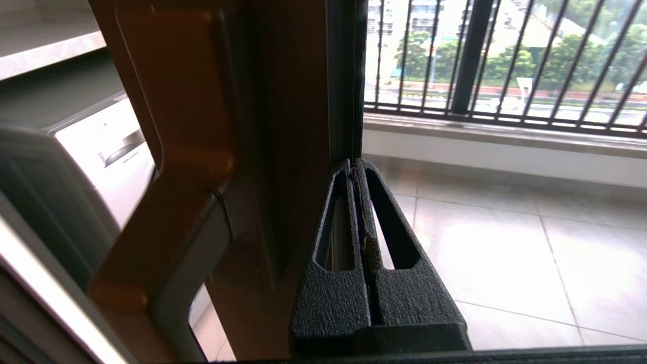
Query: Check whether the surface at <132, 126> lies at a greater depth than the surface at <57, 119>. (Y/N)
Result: Y
